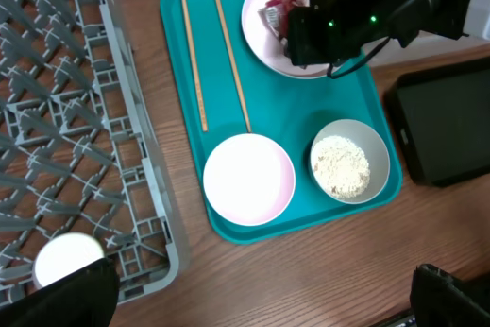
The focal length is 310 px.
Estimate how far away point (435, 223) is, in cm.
49.1
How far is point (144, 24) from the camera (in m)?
0.458
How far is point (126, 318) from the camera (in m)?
0.389
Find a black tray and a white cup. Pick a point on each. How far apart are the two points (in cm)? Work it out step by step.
Black tray: at (469, 119), depth ≈ 53.3 cm
White cup: at (67, 263), depth ≈ 28.8 cm
Gap in the image plane ≈ 57.2 cm
Depth gap = 53.3 - 28.8 = 24.5 cm
Straight-line distance = √(gap in the image plane² + depth gap²) = √(57.2² + 24.5²) = 62.2 cm
